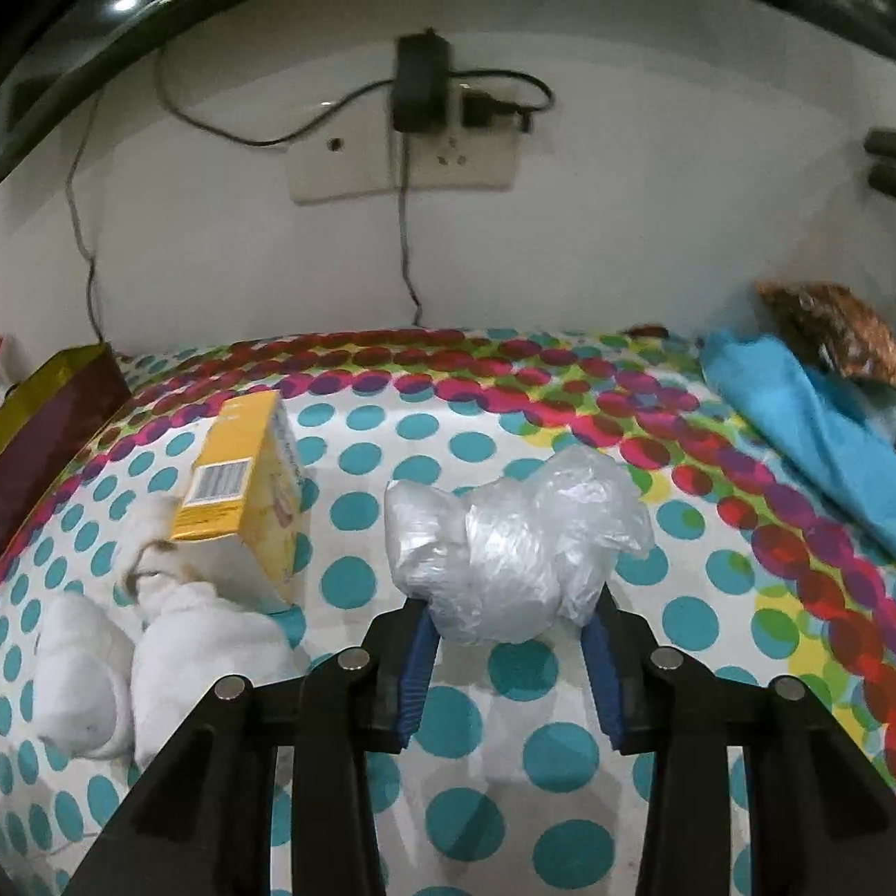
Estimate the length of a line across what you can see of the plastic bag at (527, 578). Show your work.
Real size ≈ 4.0 cm
Edges: (507, 478), (538, 633)
Apparent size = √((538 - 507)² + (633 - 478)²) = 158 px
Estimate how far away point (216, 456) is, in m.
0.137
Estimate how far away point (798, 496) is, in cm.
20.0
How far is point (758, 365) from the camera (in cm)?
25.0
